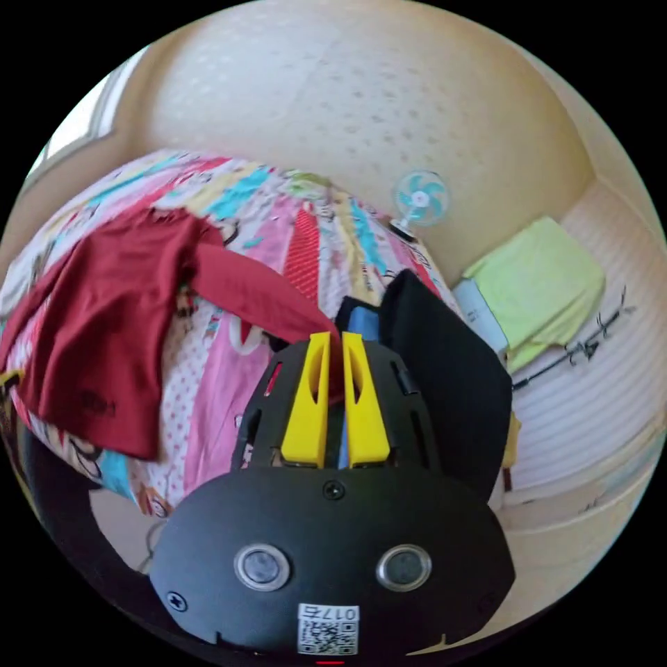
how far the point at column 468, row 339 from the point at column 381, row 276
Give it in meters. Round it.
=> Approximately 0.53 m
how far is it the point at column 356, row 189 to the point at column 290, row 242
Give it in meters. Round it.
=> Approximately 1.05 m
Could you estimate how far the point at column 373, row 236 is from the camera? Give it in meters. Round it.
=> Approximately 0.95 m
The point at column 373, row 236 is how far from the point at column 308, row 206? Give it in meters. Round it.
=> Approximately 0.37 m
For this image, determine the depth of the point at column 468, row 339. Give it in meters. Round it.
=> Approximately 0.26 m
